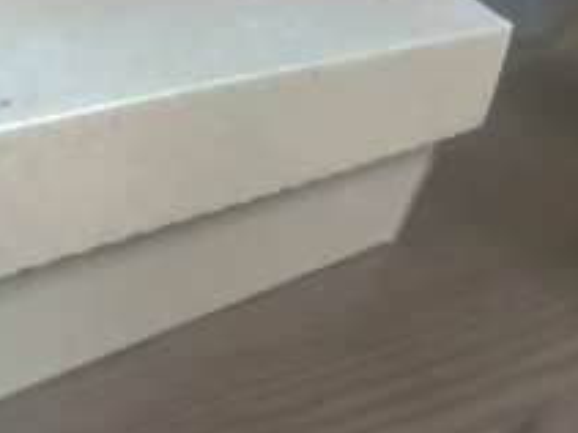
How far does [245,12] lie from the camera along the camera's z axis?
0.830 ft

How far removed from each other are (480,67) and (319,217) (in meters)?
0.07

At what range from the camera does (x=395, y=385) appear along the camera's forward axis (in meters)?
0.31

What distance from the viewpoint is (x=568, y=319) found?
357 millimetres

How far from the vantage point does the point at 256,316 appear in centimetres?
31.3

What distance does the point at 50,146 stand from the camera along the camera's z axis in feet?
0.65

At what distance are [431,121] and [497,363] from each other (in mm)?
99

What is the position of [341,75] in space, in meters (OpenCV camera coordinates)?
(0.015, -0.039, 0.250)

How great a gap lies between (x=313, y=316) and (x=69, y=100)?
0.15 m

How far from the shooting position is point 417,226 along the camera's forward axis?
37.5cm

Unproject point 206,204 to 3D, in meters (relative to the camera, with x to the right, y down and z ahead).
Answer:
(-0.022, -0.003, 0.244)

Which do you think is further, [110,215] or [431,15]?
[431,15]

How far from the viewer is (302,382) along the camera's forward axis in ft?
0.98

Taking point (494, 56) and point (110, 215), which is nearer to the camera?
point (110, 215)

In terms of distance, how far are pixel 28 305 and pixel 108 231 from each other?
0.04 metres

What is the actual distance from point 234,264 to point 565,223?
0.607 ft

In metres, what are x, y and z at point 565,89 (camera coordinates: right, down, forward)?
(0.158, -0.072, 0.501)

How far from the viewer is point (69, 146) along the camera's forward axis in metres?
0.20

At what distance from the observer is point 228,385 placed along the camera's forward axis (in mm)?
289

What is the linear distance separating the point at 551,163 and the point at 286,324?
0.19 m
